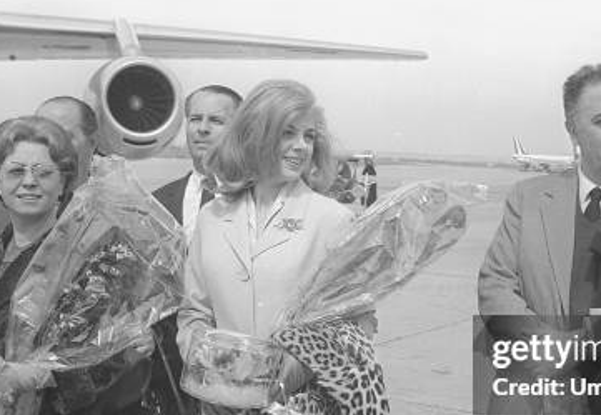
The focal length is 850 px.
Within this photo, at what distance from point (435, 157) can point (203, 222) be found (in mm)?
1356

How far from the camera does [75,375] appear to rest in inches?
83.9

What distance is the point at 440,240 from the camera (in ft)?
6.93

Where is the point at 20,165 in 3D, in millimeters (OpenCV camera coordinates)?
(-725, -106, 2296)

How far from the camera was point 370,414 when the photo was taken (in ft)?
6.60

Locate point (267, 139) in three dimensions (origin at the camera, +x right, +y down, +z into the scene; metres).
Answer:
(-0.08, -0.17, 2.13)

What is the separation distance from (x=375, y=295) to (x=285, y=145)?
1.43 ft

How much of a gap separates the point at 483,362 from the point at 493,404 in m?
0.17

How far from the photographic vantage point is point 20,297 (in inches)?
83.9

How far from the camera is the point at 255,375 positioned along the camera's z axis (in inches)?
76.5

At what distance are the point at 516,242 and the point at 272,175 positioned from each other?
643 millimetres

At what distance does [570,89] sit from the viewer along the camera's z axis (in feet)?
6.71

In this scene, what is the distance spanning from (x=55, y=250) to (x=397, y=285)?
838 millimetres

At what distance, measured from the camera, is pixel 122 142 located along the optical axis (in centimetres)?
786

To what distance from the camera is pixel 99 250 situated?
7.03 ft

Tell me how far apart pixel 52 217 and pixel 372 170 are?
317 inches

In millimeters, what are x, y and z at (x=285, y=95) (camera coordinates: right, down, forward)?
(-35, -275, 2124)

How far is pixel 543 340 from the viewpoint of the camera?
1970 mm
